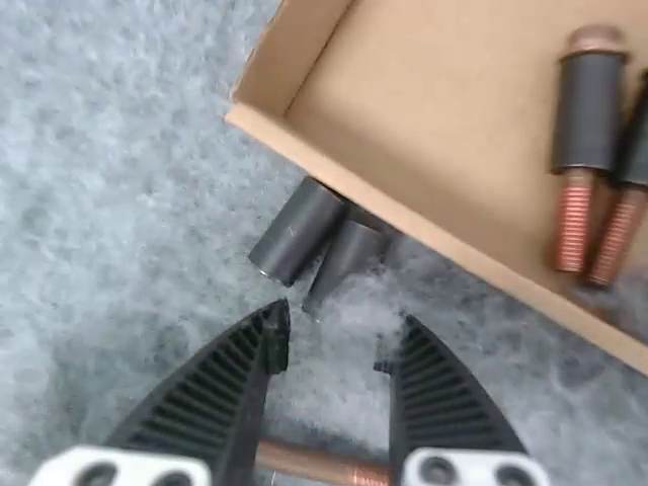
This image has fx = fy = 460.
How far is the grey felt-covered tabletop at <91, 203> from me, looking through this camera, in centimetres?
19 centimetres

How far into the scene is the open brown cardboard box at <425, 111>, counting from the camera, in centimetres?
18 centimetres

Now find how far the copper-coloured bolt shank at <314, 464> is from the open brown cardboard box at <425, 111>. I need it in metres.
0.14 metres

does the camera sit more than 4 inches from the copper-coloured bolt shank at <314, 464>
yes

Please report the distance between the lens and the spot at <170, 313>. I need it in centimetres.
19 centimetres

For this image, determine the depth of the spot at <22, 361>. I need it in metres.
0.19 metres

